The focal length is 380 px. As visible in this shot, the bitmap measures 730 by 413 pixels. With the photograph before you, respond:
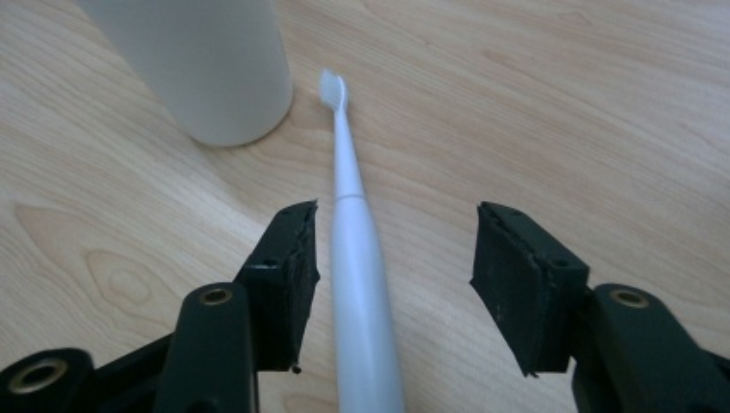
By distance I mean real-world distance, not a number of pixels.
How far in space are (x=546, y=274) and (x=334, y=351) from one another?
11.6cm

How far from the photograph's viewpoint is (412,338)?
16.4cm

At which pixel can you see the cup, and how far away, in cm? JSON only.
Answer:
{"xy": [207, 59], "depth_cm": 15.5}

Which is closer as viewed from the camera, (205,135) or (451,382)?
(451,382)

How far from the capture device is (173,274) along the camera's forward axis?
0.18 meters

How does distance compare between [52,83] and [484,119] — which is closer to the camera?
[484,119]

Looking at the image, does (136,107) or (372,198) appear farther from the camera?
(136,107)

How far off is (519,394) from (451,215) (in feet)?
0.27

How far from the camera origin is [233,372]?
52mm

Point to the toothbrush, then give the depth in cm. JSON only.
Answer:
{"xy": [358, 258], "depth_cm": 16.1}

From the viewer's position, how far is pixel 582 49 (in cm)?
22.9

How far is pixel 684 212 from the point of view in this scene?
0.18 metres

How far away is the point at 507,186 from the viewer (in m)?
0.19

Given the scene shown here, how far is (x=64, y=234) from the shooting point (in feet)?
0.64

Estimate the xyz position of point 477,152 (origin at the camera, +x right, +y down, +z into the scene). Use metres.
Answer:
(0.061, -0.029, 0.202)

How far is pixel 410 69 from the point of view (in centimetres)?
23.0

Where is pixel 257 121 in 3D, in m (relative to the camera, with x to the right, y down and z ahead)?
(-0.057, -0.045, 0.200)

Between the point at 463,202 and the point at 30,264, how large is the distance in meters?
0.22

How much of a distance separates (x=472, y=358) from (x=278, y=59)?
169 mm
